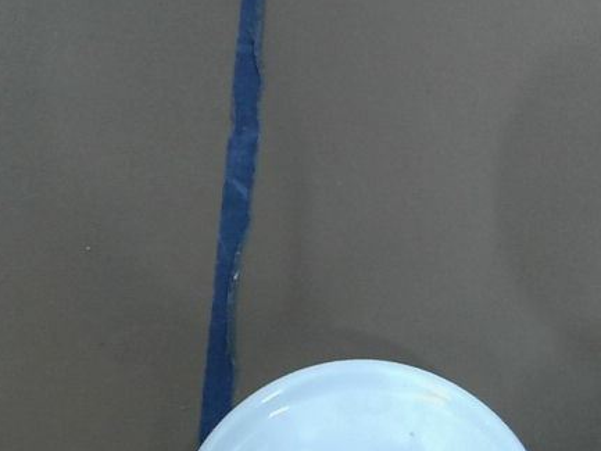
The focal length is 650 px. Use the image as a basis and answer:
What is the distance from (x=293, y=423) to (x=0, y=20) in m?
0.155

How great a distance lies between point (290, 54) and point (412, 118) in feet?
0.142

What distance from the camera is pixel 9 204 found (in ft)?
0.669

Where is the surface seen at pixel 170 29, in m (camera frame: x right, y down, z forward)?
(-0.041, -0.062, 0.206)

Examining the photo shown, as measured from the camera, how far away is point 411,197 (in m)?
0.200

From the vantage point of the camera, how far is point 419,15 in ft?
0.669

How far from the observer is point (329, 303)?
7.80 inches

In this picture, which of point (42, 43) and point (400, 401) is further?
point (42, 43)

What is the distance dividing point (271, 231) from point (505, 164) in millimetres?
76

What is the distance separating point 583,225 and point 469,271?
0.038 metres

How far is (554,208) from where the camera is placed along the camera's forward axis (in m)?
0.198

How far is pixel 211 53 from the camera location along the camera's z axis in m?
0.205

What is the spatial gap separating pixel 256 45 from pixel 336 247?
68 mm

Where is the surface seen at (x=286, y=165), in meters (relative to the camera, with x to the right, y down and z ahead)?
(-0.004, -0.019, 0.202)

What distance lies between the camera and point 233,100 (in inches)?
8.03

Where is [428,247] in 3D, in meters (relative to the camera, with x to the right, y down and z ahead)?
(0.040, 0.007, 0.198)

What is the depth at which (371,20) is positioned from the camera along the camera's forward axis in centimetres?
20.4

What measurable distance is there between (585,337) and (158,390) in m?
0.131

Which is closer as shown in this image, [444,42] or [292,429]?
[292,429]

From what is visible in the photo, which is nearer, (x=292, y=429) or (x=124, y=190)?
(x=292, y=429)

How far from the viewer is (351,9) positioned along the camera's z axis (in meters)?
0.205
